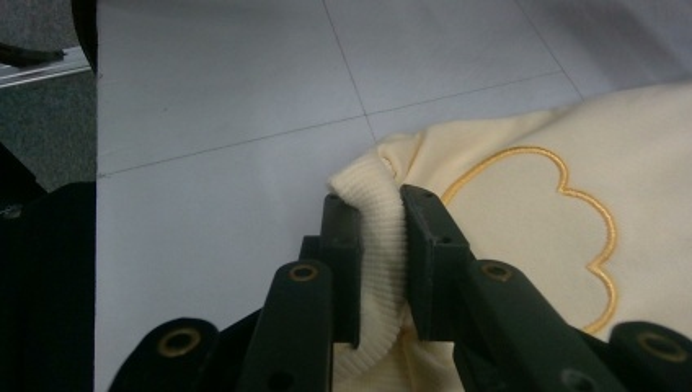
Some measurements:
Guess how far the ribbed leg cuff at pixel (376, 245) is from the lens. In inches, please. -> about 3.6 in
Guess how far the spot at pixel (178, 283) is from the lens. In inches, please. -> about 4.7 in
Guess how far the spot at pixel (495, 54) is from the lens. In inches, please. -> about 6.4 in
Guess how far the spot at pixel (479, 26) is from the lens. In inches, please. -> about 6.7 in
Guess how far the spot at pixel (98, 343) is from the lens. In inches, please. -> about 4.4 in
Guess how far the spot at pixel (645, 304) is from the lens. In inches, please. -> about 4.2 in
